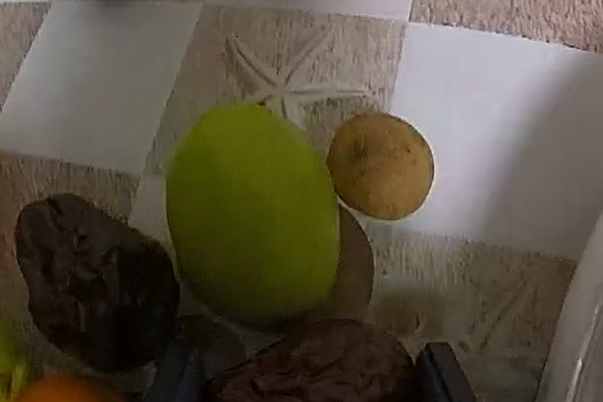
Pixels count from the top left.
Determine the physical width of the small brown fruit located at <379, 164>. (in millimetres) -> 26
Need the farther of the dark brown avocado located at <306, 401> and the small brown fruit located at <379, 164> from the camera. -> small brown fruit
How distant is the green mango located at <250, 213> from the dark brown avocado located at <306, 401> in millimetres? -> 39
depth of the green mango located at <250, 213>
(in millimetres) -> 118
